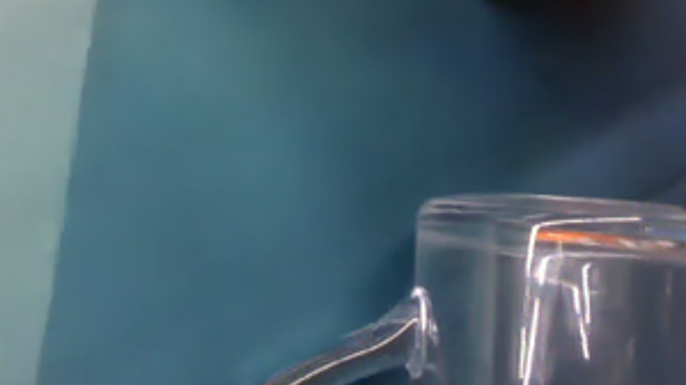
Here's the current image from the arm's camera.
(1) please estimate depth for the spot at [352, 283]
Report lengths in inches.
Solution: 11.3 in
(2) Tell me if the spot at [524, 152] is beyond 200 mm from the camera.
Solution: yes
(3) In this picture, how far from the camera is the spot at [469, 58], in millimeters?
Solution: 299 mm
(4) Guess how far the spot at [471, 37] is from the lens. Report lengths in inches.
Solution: 11.8 in
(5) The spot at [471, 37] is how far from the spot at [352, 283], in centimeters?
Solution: 7.8 cm
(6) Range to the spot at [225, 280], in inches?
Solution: 10.6 in
